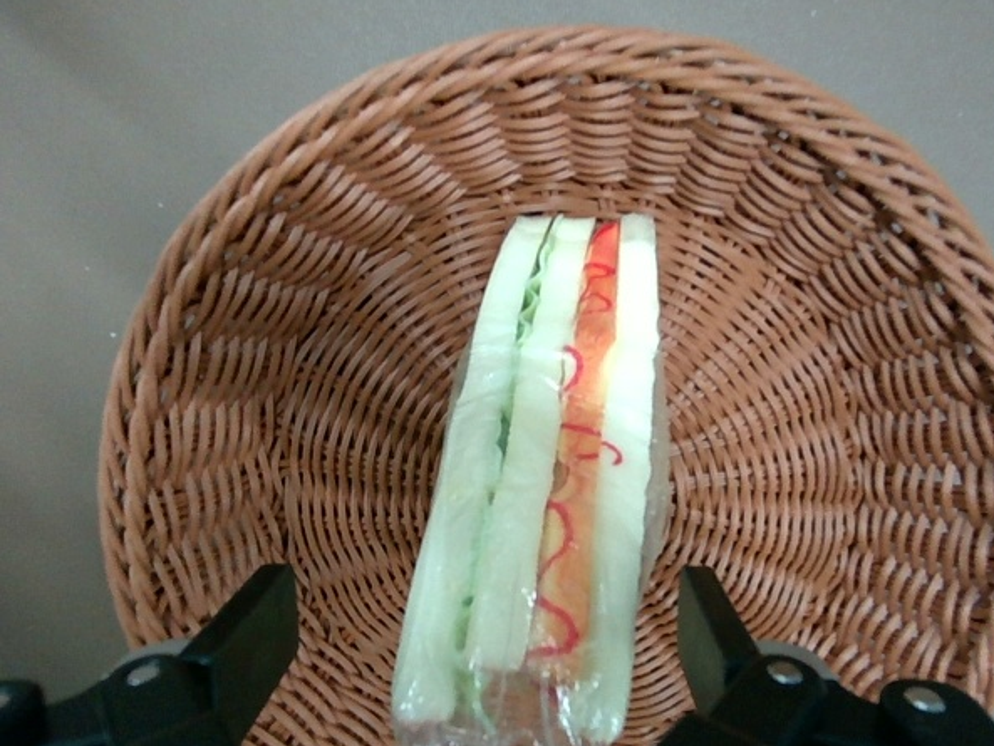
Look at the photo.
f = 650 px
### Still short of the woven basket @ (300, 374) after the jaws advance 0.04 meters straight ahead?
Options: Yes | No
Yes

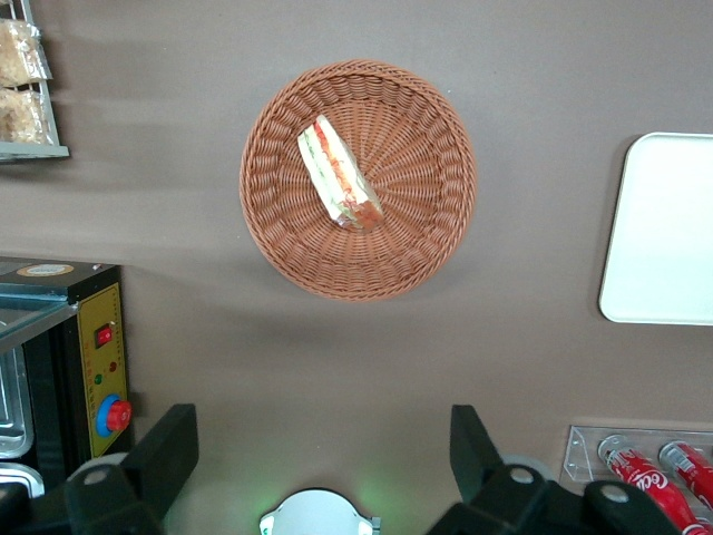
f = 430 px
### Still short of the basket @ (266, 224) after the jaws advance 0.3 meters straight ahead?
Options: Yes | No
Yes

